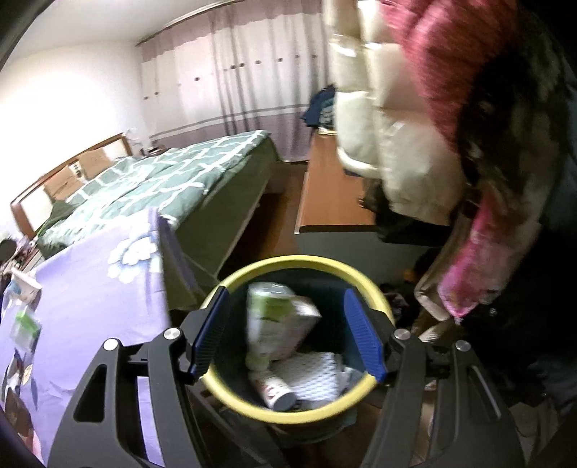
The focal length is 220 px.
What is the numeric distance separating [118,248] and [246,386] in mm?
313

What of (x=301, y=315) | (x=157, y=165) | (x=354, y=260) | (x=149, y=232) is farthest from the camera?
(x=157, y=165)

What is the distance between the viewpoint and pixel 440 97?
11.1cm

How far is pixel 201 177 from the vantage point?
103.7 cm

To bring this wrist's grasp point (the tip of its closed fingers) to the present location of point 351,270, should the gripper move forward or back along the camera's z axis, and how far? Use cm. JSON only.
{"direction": "forward", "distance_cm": 15.9}

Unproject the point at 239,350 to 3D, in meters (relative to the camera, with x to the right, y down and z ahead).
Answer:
(-0.073, 0.180, 0.308)

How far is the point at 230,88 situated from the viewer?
237.5 cm

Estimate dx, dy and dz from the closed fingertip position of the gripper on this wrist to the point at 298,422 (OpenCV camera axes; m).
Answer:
(0.010, 0.127, 0.012)

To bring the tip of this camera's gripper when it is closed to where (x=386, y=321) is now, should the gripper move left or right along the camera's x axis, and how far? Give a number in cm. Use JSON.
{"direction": "right", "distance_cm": 4.2}

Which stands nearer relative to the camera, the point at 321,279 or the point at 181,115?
the point at 321,279

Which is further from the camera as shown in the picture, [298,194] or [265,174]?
[298,194]

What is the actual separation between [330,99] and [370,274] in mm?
1859

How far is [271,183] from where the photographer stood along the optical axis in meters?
2.430

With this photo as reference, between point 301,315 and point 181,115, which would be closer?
point 301,315

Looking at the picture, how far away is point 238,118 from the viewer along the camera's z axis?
2.605 m

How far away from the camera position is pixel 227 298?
110 millimetres

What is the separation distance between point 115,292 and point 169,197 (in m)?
0.761

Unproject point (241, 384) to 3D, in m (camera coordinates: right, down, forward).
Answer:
(-0.066, 0.219, 0.267)

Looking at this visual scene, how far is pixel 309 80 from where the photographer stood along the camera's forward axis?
221.5 cm

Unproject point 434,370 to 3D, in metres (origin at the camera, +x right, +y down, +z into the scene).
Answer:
(0.055, 0.050, 0.057)

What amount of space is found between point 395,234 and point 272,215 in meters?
1.546

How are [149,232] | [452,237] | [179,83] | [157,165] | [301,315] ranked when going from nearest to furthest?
[452,237], [301,315], [149,232], [157,165], [179,83]

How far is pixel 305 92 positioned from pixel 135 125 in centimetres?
250.2

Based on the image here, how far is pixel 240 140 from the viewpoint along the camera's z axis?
1698 mm

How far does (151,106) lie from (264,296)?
12.032 ft

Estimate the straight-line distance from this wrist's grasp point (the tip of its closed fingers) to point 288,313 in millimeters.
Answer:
178

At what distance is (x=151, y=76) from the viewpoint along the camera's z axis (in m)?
2.222
